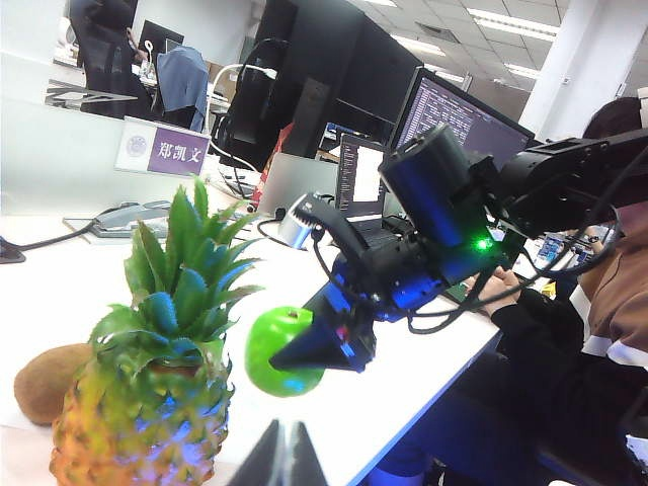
The left/right displacement of the pineapple seen at (153,405) relative to the tool tip is 4 inches left.
Along the tool axis, the green apple seen at (262,354) sits beyond the tool tip by 9 inches.
The gap between the jaw tips and the small fuzzy brown kiwi seen at (45,381) is about 12 inches.
With respect to the fingers, the green apple seen at (262,354) is located on the left.
